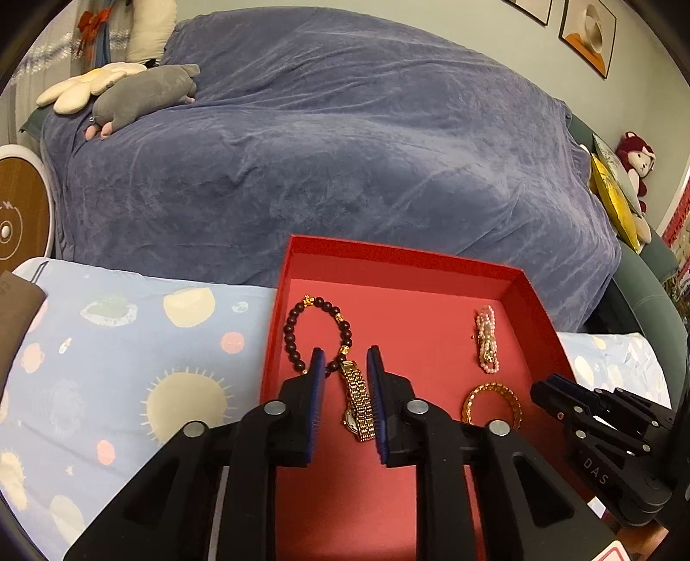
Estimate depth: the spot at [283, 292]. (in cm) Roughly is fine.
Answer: 19 centimetres
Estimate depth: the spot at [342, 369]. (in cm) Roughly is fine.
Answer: 18 centimetres
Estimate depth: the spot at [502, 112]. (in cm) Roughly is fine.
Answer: 82 centimetres
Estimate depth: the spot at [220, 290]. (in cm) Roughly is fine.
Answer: 22 centimetres
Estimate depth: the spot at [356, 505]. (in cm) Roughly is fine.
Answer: 12 centimetres
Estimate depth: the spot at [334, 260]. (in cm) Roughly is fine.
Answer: 23 centimetres
